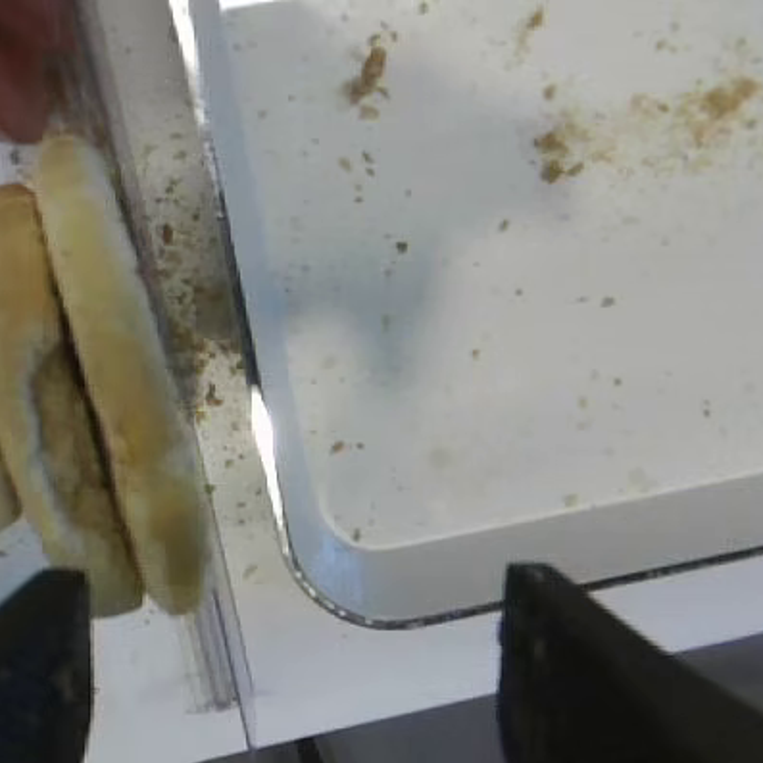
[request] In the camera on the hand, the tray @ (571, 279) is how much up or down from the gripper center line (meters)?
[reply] 0.015 metres up
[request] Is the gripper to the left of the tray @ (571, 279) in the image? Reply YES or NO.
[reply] YES
